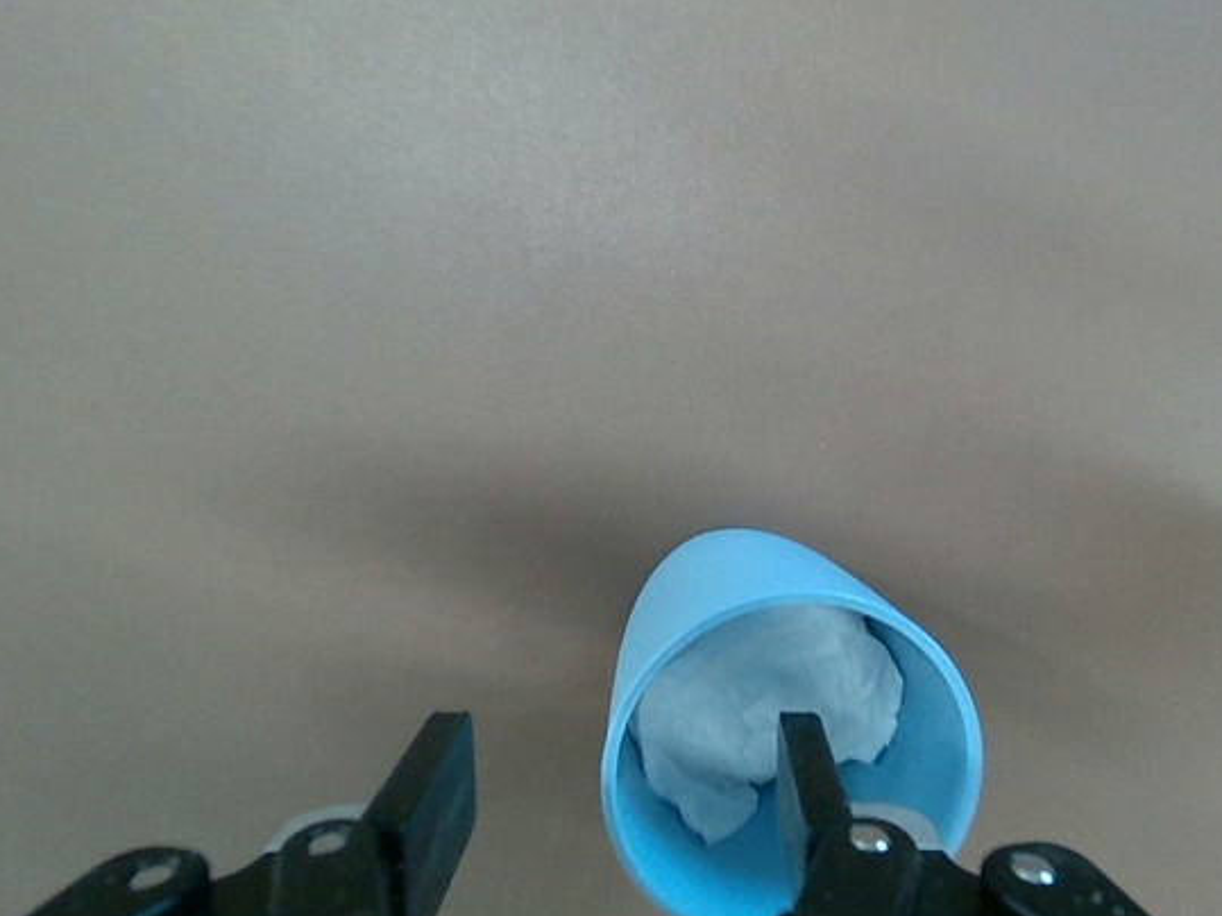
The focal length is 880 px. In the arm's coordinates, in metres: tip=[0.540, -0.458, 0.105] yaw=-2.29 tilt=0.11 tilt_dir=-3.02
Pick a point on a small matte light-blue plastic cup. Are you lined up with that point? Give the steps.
Small matte light-blue plastic cup: pixel (728, 889)
Going straight down, the gripper lands at: (621, 710)
Offset right in the image ≈ 0.023 m
Offset up in the image ≈ -0.053 m
Image right, in the arm's axes = (cos(yaw), sin(yaw)) = (cos(-2.29), sin(-2.29)) = (-0.659, -0.752)
Image up, in the arm's axes = (-sin(yaw), cos(yaw)) = (0.752, -0.659)
Move = offset right × image right + offset up × image up = 0.023 × (-0.659, -0.752) + (-0.053) × (0.752, -0.659) = (-0.055, 0.018) m
Goal = tip + move = (0.540, -0.458) + (-0.055, 0.018) = (0.485, -0.440) m
Length of the move = √((-0.055)² + 0.018²) = 0.058 m
Lined up (within 0.02 m)? 0.058 ≥ 0.02, so no
